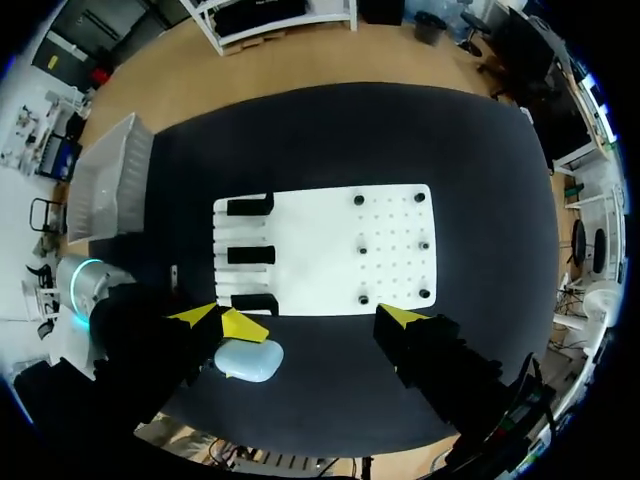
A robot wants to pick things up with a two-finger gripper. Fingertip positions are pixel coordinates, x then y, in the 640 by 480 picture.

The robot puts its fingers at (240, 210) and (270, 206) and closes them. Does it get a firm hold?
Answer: No

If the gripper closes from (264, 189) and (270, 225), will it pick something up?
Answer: Yes

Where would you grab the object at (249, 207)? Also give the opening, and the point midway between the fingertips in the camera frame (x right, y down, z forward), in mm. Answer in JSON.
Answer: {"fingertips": [[254, 192], [255, 225]], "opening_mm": 42, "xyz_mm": [-66, -32, 264]}

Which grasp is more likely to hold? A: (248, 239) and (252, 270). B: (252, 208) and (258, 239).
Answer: A

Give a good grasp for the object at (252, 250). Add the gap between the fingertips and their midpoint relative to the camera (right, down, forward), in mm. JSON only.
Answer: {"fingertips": [[255, 239], [257, 271]], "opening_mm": 41, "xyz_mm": [-63, 27, 260]}

